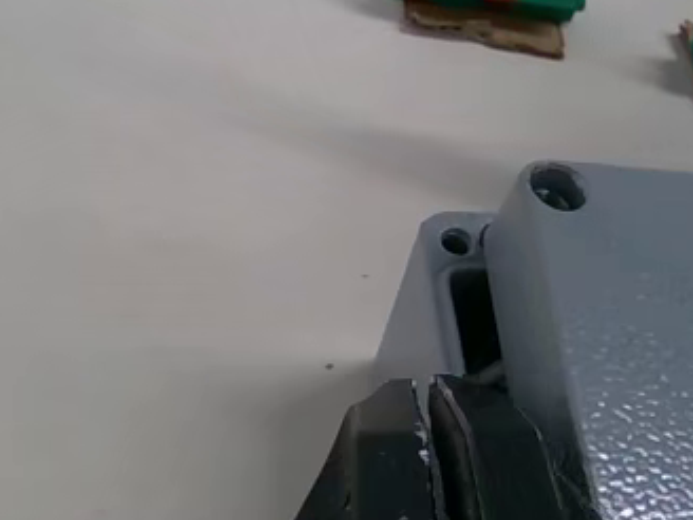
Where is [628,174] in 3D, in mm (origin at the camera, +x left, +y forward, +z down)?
(-35, 105, -11)

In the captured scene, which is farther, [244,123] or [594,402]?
[244,123]

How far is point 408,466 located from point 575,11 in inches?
6.67

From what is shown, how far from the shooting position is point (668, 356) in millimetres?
92

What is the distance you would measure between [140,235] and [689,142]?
5.16 inches

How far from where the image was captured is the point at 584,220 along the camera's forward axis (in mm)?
99

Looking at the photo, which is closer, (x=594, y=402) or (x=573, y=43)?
(x=594, y=402)

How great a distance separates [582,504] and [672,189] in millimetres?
49

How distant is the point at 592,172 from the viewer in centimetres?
10.5

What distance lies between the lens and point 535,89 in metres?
0.206

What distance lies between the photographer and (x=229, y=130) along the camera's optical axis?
0.184m

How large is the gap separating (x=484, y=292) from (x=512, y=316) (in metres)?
0.011

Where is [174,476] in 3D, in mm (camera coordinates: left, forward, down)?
(28, 134, 36)

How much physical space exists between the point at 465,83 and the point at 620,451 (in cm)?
13.4

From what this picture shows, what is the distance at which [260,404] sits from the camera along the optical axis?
144 mm

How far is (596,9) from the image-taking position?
0.229m

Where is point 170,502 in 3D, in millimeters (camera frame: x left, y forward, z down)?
(29, 131, 39)

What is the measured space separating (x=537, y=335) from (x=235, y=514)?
0.064 metres

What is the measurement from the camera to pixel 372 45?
0.680ft

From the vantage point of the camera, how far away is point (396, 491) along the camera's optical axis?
71 millimetres
